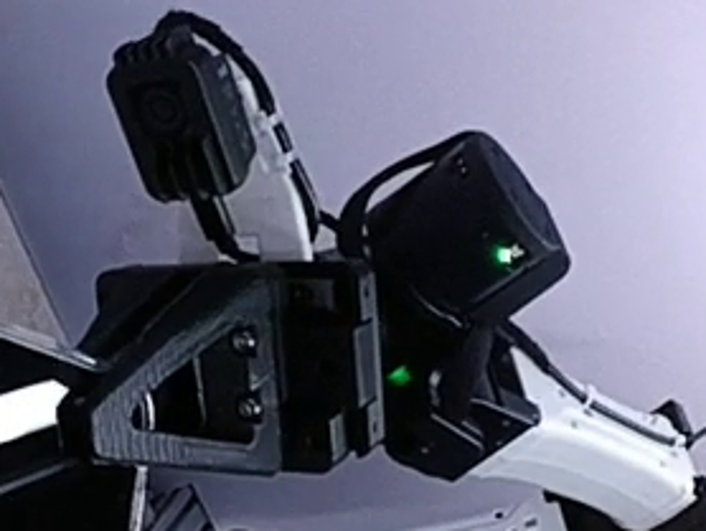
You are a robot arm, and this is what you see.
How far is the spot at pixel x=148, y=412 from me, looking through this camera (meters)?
The depth is 0.240 meters.
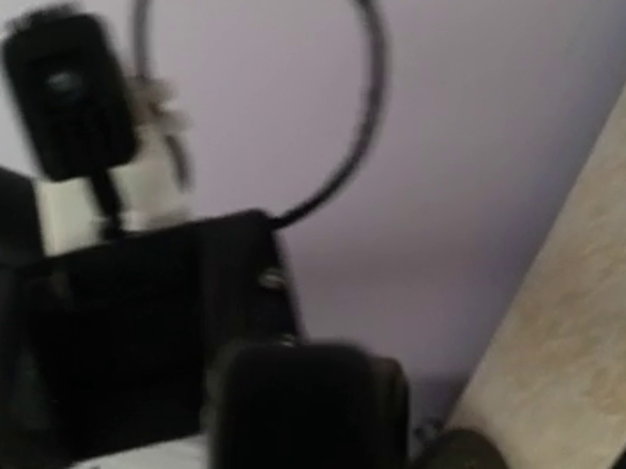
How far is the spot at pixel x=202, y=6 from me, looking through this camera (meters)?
The depth is 0.756 meters.
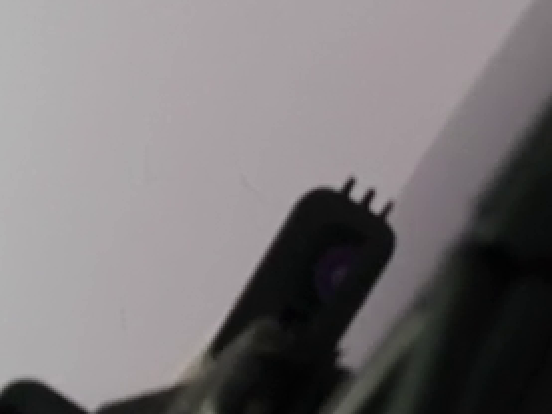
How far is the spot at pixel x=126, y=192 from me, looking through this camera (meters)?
The depth is 0.751 meters.
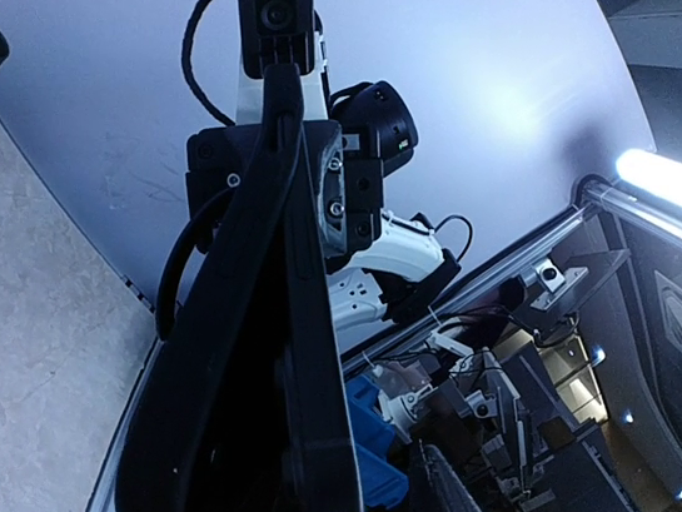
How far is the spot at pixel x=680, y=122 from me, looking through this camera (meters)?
The depth is 2.371 meters.
